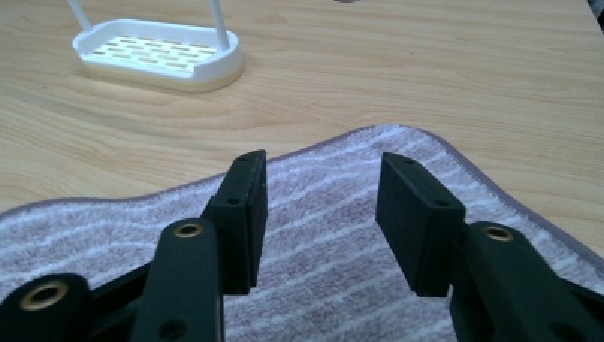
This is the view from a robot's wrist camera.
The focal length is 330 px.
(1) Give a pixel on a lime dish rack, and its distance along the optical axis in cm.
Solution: I don't see any lime dish rack in this image.
